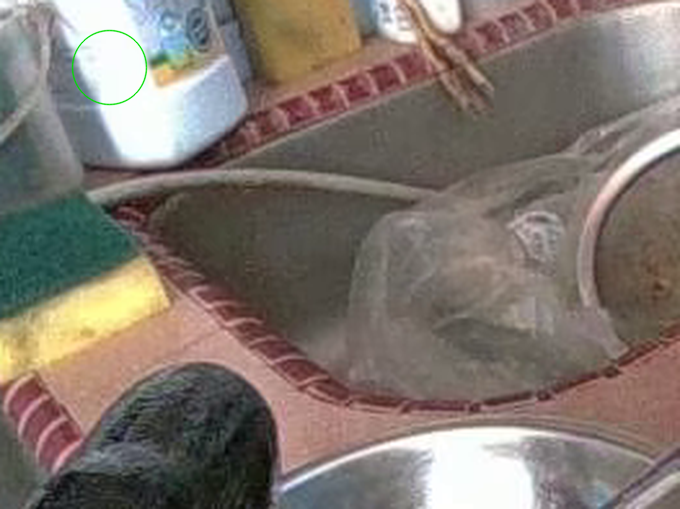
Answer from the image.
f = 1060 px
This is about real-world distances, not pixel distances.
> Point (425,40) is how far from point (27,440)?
~35.1 centimetres
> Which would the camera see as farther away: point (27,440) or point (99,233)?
point (99,233)
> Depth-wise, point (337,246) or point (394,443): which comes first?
point (394,443)
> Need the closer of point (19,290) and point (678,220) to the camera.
point (19,290)
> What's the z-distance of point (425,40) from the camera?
~62.1 centimetres
